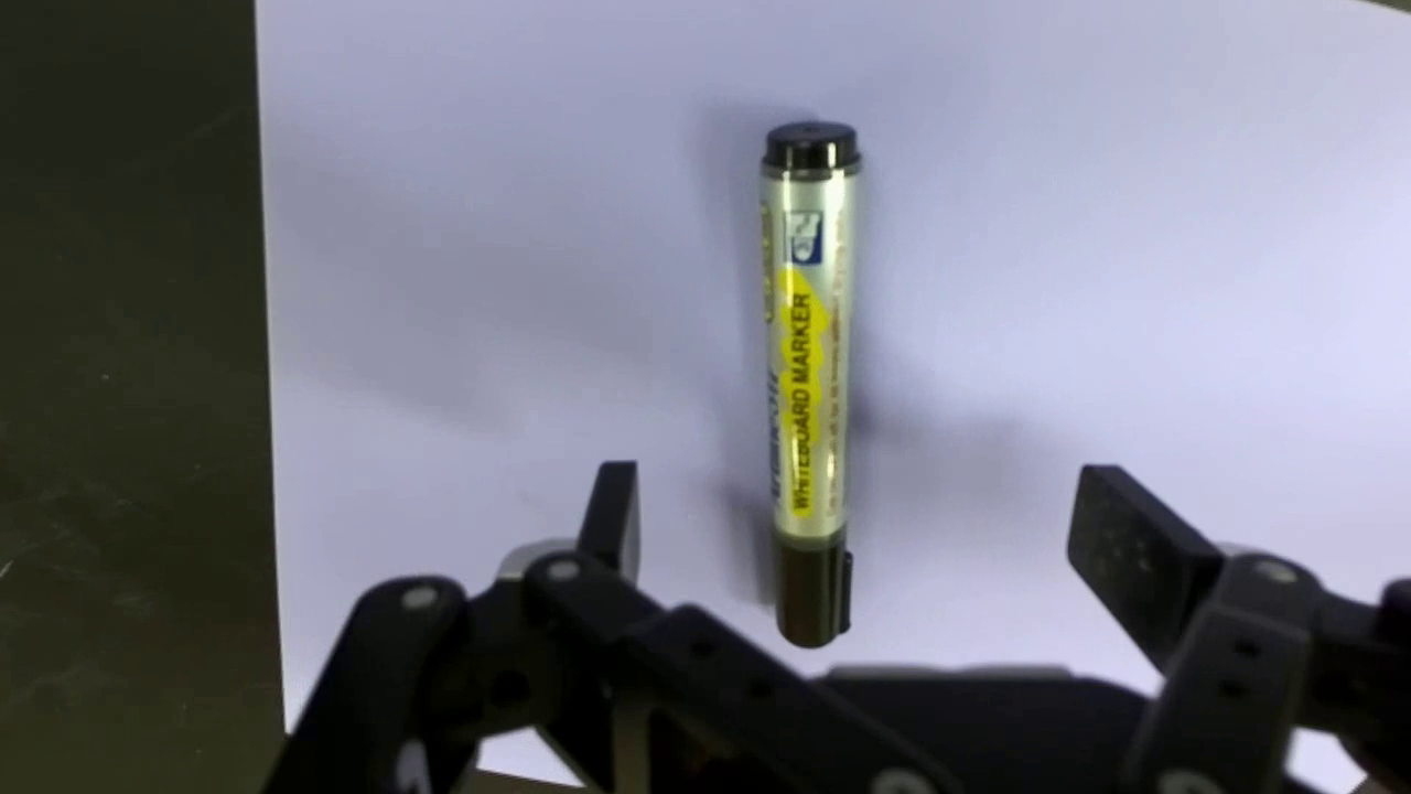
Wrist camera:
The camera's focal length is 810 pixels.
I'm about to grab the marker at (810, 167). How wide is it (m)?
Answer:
0.017
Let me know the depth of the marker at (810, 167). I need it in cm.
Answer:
14.6
